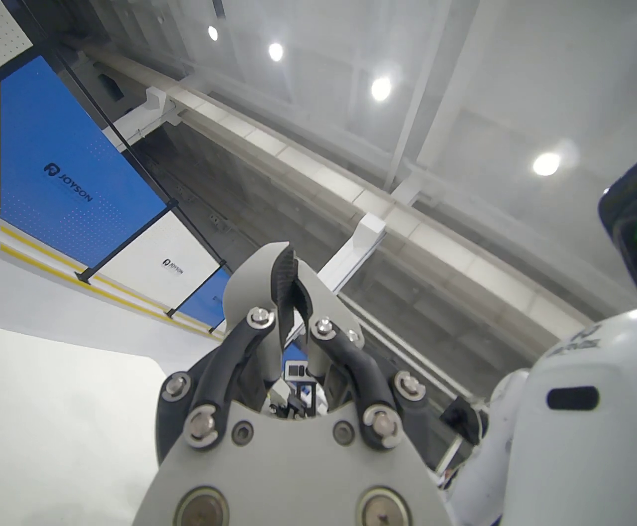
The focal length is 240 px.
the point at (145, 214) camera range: 2.26 m.
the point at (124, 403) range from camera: 0.48 m.
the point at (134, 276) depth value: 2.59 m.
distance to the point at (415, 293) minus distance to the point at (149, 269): 5.50 m.
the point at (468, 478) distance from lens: 0.39 m.
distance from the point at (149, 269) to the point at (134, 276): 0.16 m.
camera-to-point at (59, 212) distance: 1.70 m.
